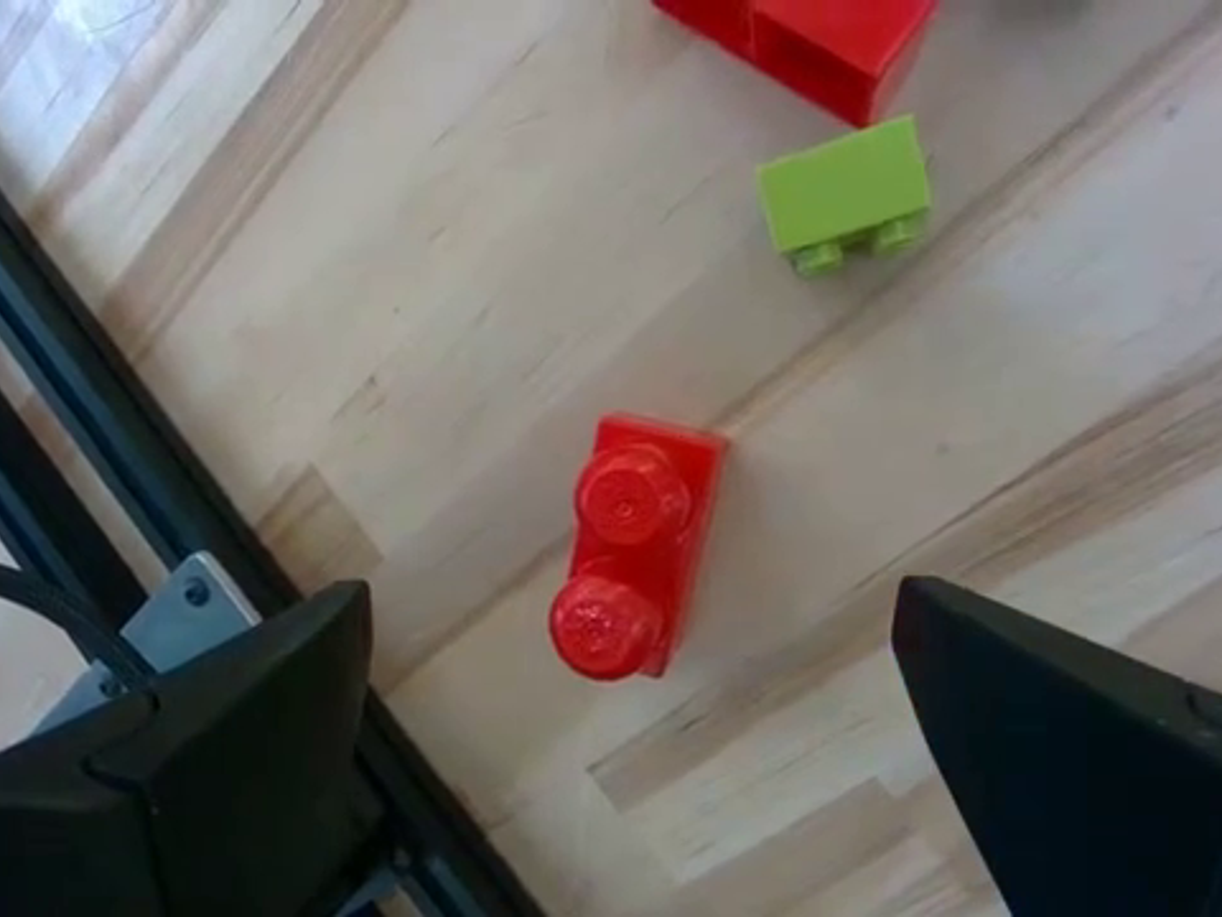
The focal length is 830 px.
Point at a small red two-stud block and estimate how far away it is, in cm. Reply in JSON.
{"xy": [632, 551], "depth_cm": 20.0}
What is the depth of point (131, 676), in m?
0.22
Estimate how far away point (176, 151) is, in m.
0.26
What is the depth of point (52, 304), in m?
0.27
